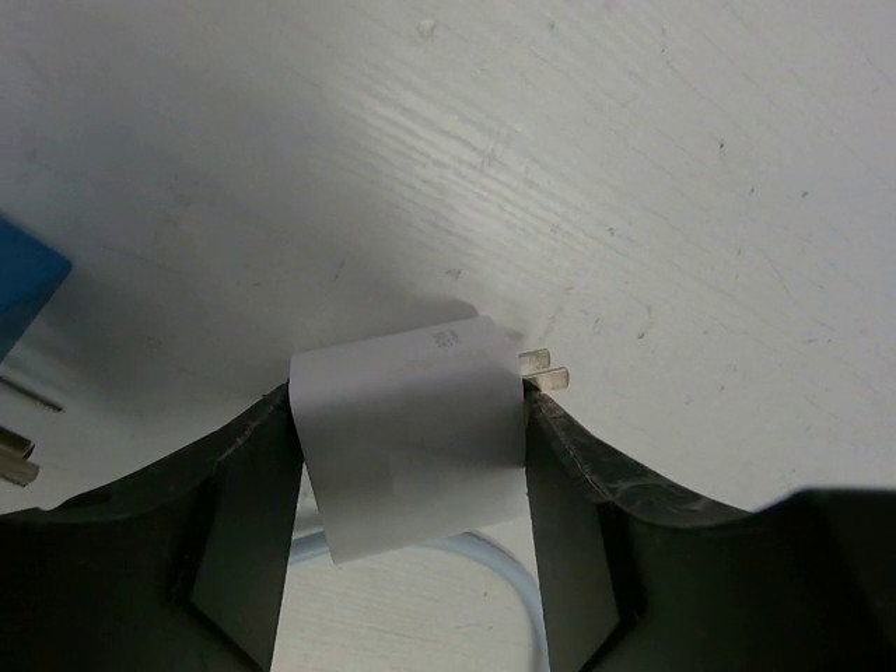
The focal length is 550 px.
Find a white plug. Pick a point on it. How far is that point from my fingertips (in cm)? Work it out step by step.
Where the fingertips would meet: pixel (417, 403), depth ≈ 14.9 cm
White plug: pixel (406, 441), depth ≈ 13.1 cm
Ahead = object depth - fingertip depth = 13.1 - 14.9 = -1.8 cm
Right of the fingertips ≈ -0.2 cm
Down from the fingertips ≈ 0.7 cm
Total distance = √(ahead² + right² + down²) = √((-1.8)² + (-0.2)² + 0.7²) = 1.9 cm
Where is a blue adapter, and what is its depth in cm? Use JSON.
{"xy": [21, 287], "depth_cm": 11.1}
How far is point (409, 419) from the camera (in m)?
0.129
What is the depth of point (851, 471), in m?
0.229
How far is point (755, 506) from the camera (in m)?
0.223
